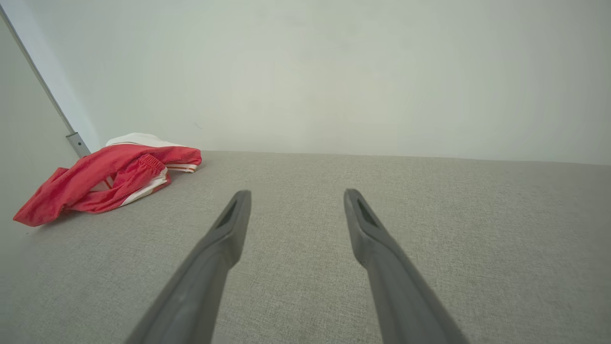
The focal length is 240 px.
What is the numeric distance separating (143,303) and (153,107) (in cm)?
72.0

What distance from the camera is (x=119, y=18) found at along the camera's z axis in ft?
2.111

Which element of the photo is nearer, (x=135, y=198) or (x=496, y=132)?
(x=135, y=198)

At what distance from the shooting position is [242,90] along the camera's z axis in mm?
621

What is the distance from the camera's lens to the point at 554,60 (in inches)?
14.97

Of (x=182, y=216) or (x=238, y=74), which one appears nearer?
(x=182, y=216)

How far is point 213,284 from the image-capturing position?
0.224ft

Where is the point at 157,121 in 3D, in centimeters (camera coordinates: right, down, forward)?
(-50.1, -17.0, 78.9)

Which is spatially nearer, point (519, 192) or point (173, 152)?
point (519, 192)

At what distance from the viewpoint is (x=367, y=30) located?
1.505 ft

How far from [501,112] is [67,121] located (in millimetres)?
1390

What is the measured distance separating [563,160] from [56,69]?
155.4 cm

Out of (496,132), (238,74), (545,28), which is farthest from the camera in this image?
(238,74)

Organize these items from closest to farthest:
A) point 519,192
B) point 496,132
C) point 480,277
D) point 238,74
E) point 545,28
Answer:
1. point 480,277
2. point 519,192
3. point 545,28
4. point 496,132
5. point 238,74

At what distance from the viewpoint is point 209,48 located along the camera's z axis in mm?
595

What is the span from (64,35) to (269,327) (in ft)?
3.768

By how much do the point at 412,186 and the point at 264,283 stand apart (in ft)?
0.746

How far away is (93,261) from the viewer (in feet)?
0.947

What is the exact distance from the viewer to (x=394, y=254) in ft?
0.240

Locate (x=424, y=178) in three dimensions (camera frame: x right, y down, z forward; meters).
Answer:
(0.174, 0.011, 0.336)

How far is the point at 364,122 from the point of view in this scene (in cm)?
55.2

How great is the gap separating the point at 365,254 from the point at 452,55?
0.500 metres

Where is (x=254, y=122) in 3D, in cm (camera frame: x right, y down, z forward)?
(-14.0, -13.7, 65.6)
